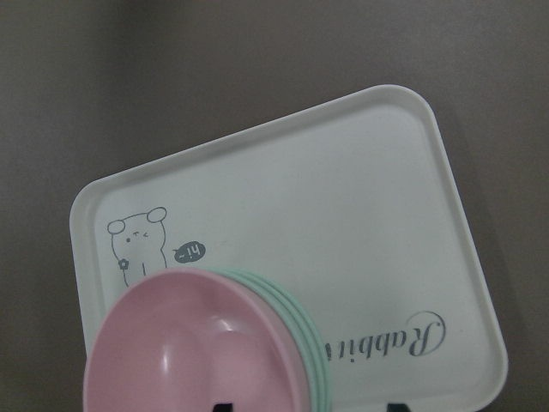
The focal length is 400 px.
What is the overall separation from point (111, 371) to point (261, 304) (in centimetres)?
10.6

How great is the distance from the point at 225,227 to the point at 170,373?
0.111m

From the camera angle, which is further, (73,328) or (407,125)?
(73,328)

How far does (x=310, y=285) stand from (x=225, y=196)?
0.317ft

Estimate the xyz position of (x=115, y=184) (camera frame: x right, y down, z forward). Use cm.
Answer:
(-14.0, -1.7, 34.6)

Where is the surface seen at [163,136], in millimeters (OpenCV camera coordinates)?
(-96, -59, 341)

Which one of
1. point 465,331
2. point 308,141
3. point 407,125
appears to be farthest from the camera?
point 308,141

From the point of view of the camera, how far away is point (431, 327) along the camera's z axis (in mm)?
261

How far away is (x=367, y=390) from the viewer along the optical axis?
26.8cm

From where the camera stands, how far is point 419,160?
0.905ft

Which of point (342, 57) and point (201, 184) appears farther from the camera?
point (201, 184)

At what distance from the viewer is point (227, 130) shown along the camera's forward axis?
323 mm

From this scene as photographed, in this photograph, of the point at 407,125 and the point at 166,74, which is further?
the point at 166,74

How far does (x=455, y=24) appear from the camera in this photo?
11.05 inches

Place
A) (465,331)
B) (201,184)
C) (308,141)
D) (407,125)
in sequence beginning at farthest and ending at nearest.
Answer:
(201,184) → (308,141) → (407,125) → (465,331)

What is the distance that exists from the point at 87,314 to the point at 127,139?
15.4cm

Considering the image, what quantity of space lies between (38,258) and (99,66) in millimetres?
187

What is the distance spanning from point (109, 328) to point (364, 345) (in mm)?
167

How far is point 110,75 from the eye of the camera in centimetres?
36.5

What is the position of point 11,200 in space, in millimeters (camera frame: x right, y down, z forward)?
(-256, -4, 384)

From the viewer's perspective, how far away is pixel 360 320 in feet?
0.901

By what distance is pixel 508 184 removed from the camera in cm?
25.9

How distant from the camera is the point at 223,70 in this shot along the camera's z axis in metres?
0.331
